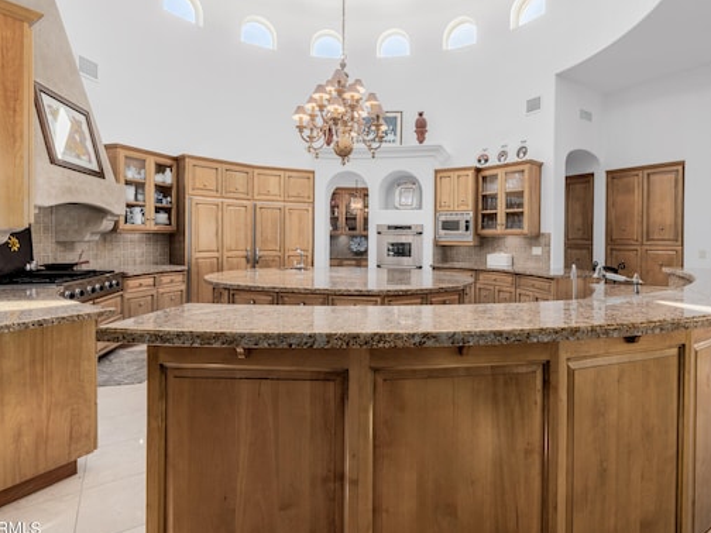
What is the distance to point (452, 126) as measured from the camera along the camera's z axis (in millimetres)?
7212

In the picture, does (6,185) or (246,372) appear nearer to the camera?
(246,372)

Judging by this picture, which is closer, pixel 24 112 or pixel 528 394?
pixel 528 394

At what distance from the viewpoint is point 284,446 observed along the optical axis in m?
1.29

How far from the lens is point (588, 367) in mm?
1310

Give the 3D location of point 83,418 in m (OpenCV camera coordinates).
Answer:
(-1.51, 0.85, 2.57)

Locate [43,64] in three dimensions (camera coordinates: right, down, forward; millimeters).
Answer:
(-2606, -1707, 3781)

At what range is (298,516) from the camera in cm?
130

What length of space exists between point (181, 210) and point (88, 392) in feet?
14.5

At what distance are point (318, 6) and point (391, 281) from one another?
6019 mm

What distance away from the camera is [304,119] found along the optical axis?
4227 millimetres

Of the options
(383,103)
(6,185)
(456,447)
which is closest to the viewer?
(456,447)

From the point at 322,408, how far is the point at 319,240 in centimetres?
635

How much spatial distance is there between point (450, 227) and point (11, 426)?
5781 millimetres

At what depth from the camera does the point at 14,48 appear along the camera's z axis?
240 cm

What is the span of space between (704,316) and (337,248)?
26.9 ft

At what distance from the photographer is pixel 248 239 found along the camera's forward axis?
7077 mm

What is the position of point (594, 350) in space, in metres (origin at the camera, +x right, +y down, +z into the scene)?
(0.77, 0.27, 1.31)

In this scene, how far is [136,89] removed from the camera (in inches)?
245

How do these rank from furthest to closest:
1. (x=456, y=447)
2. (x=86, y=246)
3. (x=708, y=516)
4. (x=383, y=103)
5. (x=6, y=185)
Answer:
(x=383, y=103), (x=86, y=246), (x=6, y=185), (x=708, y=516), (x=456, y=447)

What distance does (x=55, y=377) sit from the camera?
7.99 feet

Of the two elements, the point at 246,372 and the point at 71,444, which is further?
the point at 71,444

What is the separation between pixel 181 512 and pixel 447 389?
868 millimetres
